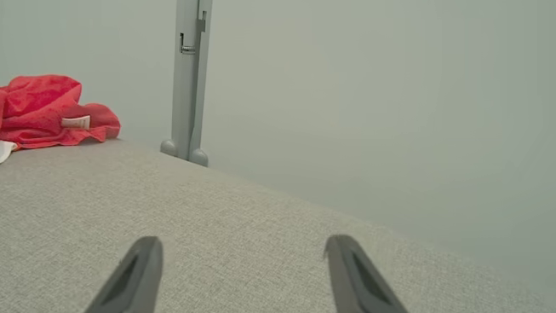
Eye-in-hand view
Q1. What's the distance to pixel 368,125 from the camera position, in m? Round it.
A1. 0.68 metres

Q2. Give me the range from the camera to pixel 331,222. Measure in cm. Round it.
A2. 40 centimetres

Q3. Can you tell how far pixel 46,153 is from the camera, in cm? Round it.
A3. 42 centimetres

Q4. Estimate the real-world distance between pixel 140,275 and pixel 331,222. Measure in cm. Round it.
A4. 33 centimetres

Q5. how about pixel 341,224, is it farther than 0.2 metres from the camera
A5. Yes

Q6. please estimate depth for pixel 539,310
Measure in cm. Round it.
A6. 33 centimetres

